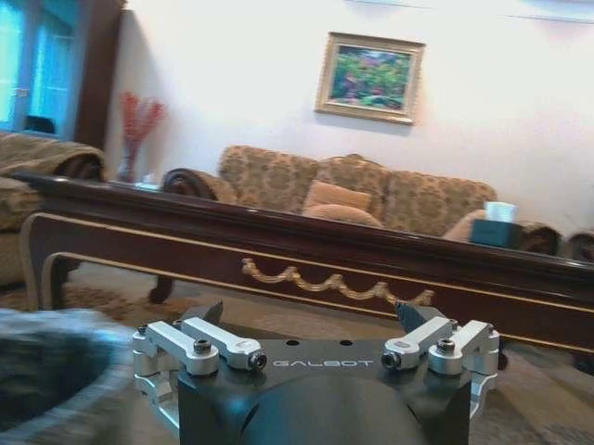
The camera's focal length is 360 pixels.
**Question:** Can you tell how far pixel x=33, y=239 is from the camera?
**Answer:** 3.2 ft.

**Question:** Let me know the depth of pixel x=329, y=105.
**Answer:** 9.9 ft.

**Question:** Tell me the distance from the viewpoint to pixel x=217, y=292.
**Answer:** 6.6 ft.

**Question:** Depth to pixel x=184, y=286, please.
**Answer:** 6.6 ft.

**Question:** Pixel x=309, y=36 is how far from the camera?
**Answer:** 9.9 ft.

